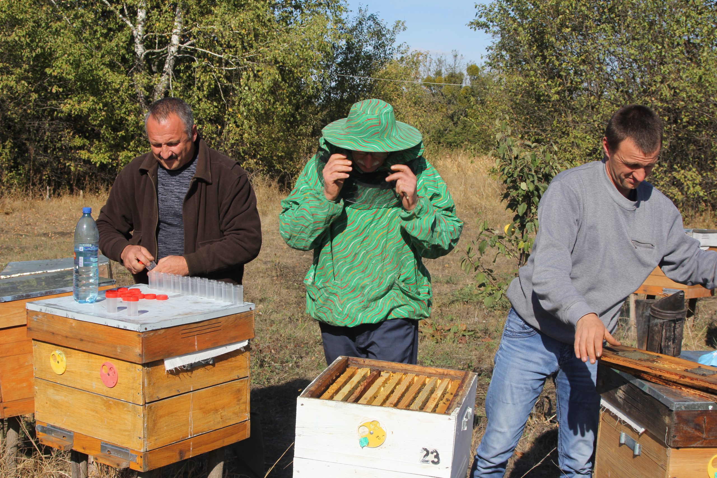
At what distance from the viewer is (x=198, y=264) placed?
3.05 metres

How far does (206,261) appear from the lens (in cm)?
307

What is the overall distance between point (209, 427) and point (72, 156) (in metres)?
15.6

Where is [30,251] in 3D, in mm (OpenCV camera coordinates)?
(-5359, 206, 9281)

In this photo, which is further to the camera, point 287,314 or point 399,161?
point 287,314

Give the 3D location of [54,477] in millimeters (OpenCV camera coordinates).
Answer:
(-1722, 1347, 3211)

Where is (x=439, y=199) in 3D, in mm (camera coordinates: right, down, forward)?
(397, -194, 2768)

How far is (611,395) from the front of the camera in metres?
2.24

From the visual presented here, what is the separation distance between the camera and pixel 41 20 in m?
13.3

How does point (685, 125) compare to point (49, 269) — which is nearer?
point (49, 269)

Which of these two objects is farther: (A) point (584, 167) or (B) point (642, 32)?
(B) point (642, 32)

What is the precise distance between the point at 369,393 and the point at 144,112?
14721 millimetres

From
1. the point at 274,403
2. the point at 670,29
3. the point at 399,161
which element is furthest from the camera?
the point at 670,29

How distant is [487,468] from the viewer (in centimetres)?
276

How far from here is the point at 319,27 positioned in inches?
595

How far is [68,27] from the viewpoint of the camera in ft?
44.3

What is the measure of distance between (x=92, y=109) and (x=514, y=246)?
36.4 feet

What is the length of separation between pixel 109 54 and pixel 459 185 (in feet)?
32.3

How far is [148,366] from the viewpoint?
85.9 inches

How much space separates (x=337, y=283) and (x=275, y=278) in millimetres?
5660

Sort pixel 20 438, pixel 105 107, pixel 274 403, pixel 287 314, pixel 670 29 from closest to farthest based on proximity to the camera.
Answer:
pixel 20 438 → pixel 274 403 → pixel 287 314 → pixel 670 29 → pixel 105 107

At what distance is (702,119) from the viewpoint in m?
9.86

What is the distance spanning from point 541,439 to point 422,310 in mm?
1936
